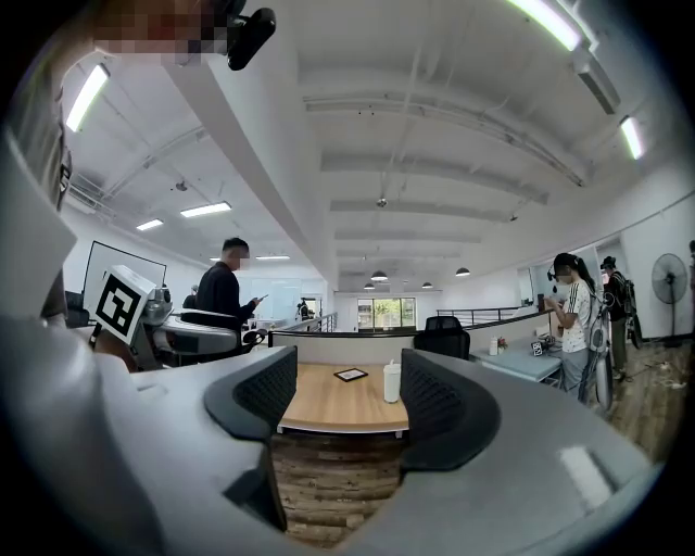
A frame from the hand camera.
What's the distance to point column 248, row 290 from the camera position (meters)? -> Around 5.64 m.
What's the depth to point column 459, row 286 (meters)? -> Around 6.42 m.
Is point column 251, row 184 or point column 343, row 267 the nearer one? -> Point column 251, row 184.
